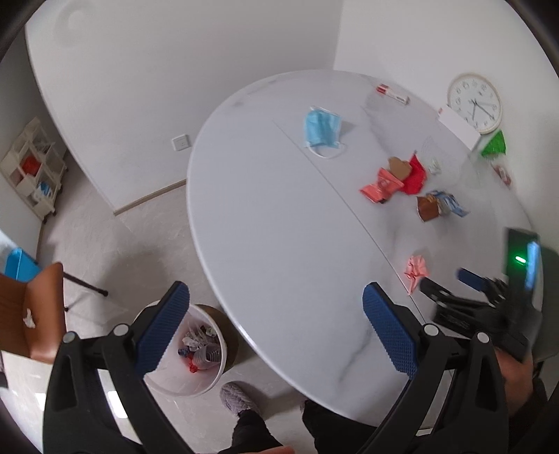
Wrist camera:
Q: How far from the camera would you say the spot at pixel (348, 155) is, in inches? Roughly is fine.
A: 16
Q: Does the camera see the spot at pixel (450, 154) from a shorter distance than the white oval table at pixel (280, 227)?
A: no
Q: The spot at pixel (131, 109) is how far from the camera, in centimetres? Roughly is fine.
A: 77
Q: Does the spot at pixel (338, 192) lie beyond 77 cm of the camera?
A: no
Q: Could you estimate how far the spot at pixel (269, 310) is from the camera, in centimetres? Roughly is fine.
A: 26
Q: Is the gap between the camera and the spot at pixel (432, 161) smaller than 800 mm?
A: yes
